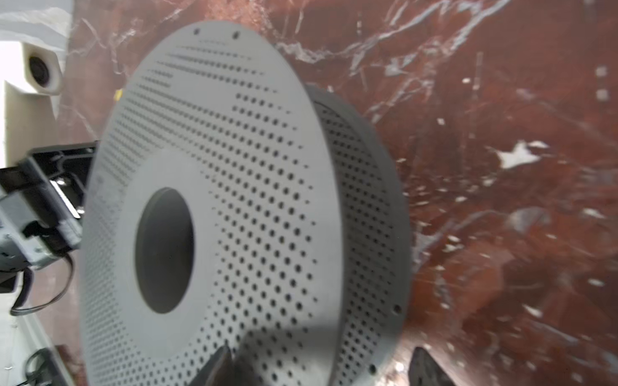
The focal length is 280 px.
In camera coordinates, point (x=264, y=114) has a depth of 9.2 cm.
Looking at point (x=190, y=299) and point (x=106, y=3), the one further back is point (x=106, y=3).
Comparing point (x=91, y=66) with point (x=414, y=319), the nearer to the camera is point (x=414, y=319).
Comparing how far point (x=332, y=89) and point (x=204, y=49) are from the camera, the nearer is point (x=204, y=49).
